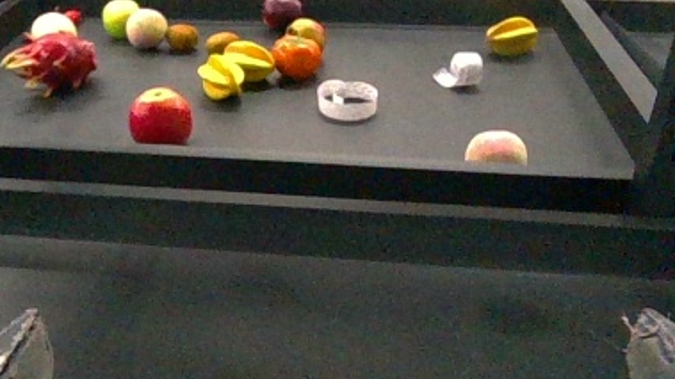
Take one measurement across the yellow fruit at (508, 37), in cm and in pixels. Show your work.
Real size ~ 9.0 cm
Edge pixels: (488, 43), (536, 31)
Size in the image = sqrt((536 - 488)**2 + (43 - 31)**2) = 49 px
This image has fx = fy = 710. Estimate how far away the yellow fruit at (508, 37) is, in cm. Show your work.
Distance from the camera = focal length * real size / size in the image = 710 * 9.0 / 49 = 130.4 cm
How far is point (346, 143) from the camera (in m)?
1.050
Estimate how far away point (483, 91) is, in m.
1.178
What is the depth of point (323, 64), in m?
1.294
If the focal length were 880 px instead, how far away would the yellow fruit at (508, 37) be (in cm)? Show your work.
Distance from the camera = focal length * real size / size in the image = 880 * 9.0 / 49 = 161.6 cm
